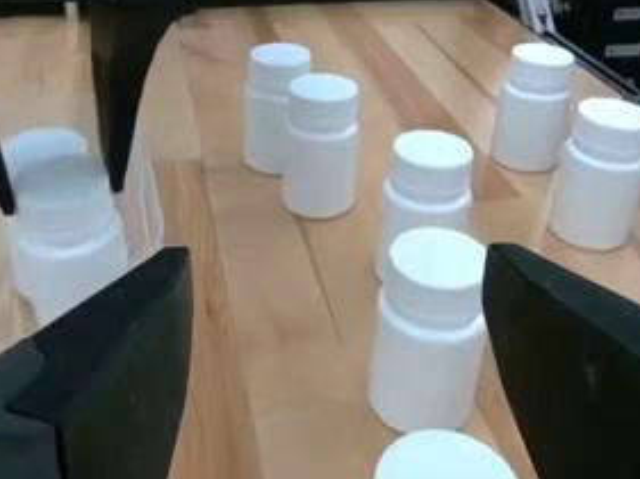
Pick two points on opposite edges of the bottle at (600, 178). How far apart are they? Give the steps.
True span ~ 7.6 cm
Endpoints: (587, 247), (616, 99)
Span in the image = sqrt((616 - 587)**2 + (247 - 99)**2) = 151 px
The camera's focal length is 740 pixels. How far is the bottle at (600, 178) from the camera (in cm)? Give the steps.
Distance = focal length * true span / span in the image = 740 * 7.6 / 151 = 37.2 cm
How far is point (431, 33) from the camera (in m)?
0.673
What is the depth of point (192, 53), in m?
0.615
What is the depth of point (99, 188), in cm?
27.7
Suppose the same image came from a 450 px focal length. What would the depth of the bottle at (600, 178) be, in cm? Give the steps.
Distance = focal length * true span / span in the image = 450 * 7.6 / 151 = 22.6 cm
